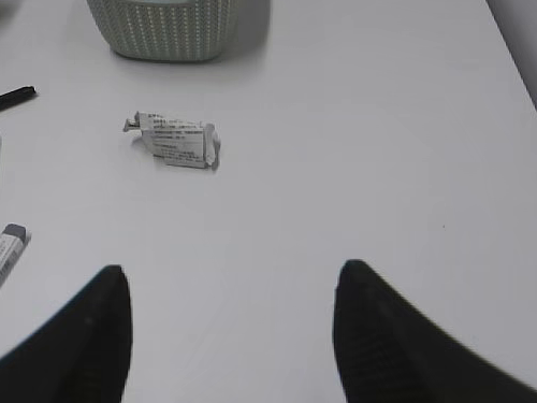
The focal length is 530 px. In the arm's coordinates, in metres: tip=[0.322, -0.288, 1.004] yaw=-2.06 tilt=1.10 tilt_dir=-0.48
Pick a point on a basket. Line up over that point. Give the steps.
Basket: at (161, 4)
Spot straight below the gripper: below the picture
Gap right in the picture ≈ -0.059 m
Gap up in the picture ≈ 0.365 m
Picture right, in the arm's axes = (cos(yaw), sin(yaw)) = (cos(-2.06), sin(-2.06)) = (-0.470, -0.883)
Picture up, in the arm's axes = (-sin(yaw), cos(yaw)) = (0.883, -0.470)
Move = gap right * picture right + gap up * picture up = -0.059 * (-0.470, -0.883) + 0.365 * (0.883, -0.470) = (0.350, -0.119) m
Target = tip + move = (0.322, -0.288) + (0.350, -0.119) = (0.672, -0.407) m
Distance to move = sqrt(0.350^2 + (-0.119)^2) = 0.370 m
Lined up already (within 0.02 m)? 0.370 >= 0.02, so no
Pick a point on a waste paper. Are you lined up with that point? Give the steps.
Waste paper: at (175, 139)
Spot straight below the gripper: below the picture
Gap right in the picture ≈ -0.046 m
Gap up in the picture ≈ 0.245 m
Picture right, in the arm's axes = (cos(yaw), sin(yaw)) = (cos(-2.06), sin(-2.06)) = (-0.470, -0.883)
Picture up, in the arm's axes = (-sin(yaw), cos(yaw)) = (0.883, -0.470)
Move = gap right * picture right + gap up * picture up = -0.046 * (-0.470, -0.883) + 0.245 * (0.883, -0.470) = (0.238, -0.075) m
Target = tip + move = (0.322, -0.288) + (0.238, -0.075) = (0.560, -0.363) m
Distance to move = sqrt(0.238^2 + (-0.075)^2) = 0.250 m
Lined up (within 0.02 m)? 0.250 >= 0.02, so no
